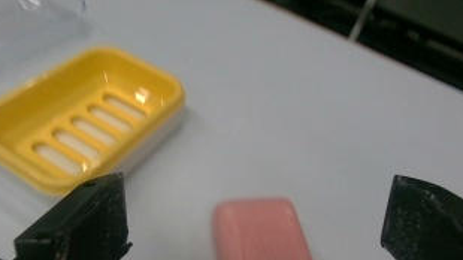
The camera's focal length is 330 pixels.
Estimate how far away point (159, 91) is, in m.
0.262
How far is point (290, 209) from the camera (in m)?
0.206
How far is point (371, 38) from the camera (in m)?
1.799
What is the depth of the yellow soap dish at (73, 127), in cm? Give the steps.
Real size ≈ 13.1 cm
Edges: (3, 165), (173, 77)
Apparent size = √((173 − 3)² + (165 − 77)²) = 191 px
Depth = focal length × real size / apparent size = 330 × 13.1 / 191 = 22.6 cm
